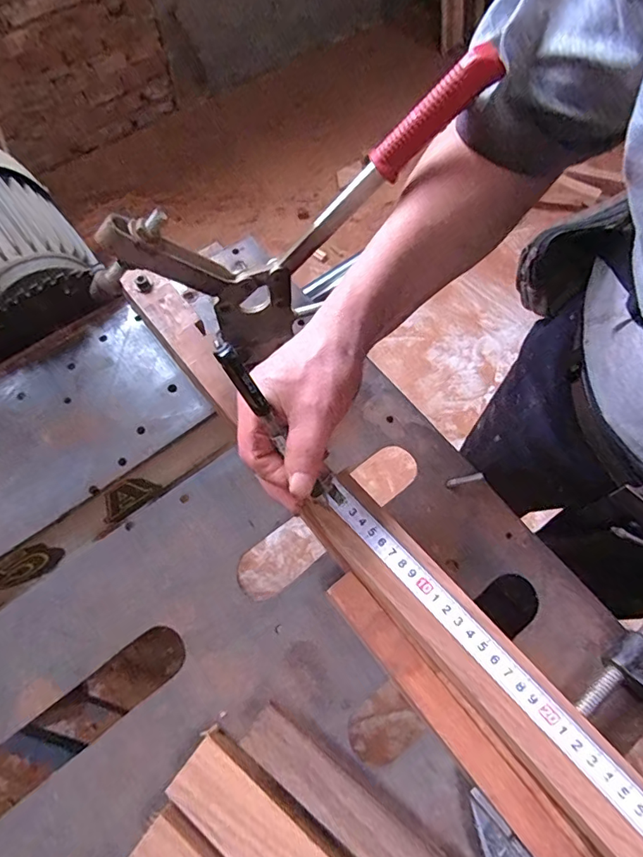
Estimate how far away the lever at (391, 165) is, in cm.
35.1
